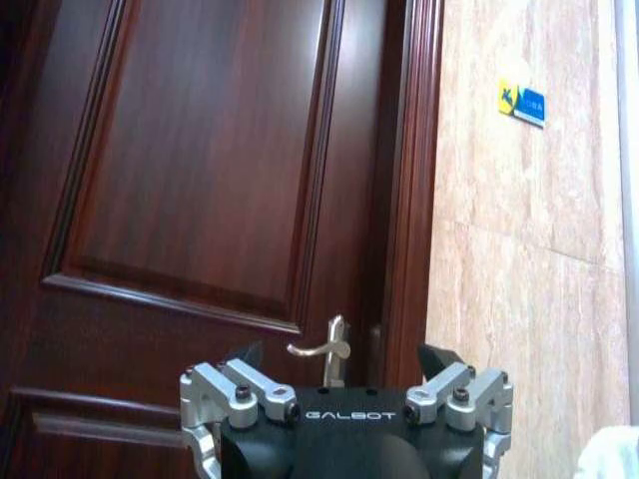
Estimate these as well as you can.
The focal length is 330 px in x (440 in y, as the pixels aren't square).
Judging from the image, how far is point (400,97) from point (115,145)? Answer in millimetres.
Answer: 548 mm.
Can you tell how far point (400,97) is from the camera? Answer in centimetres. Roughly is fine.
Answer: 65 cm.
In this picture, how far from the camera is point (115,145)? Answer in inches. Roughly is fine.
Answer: 23 in.
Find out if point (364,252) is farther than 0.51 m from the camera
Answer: Yes.
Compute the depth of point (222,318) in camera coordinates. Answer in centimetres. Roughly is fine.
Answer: 59 cm.
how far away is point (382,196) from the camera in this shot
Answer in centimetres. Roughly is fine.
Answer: 67 cm.
